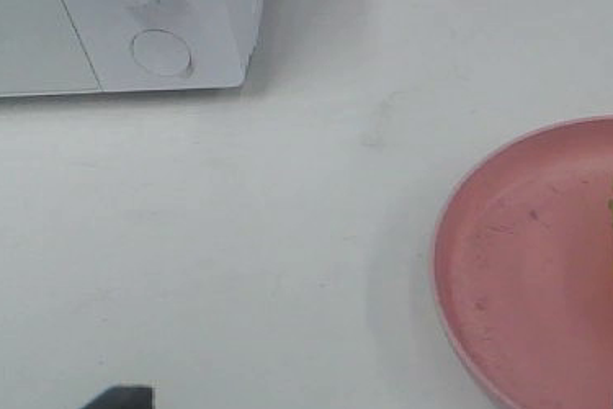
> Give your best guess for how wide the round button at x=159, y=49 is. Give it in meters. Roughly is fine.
Probably around 0.03 m.
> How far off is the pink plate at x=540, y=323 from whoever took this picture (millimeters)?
Its depth is about 406 mm.
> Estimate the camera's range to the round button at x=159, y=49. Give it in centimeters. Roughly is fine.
Around 50 cm.
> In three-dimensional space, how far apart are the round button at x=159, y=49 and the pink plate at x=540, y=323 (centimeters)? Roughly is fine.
About 28 cm, straight-line.
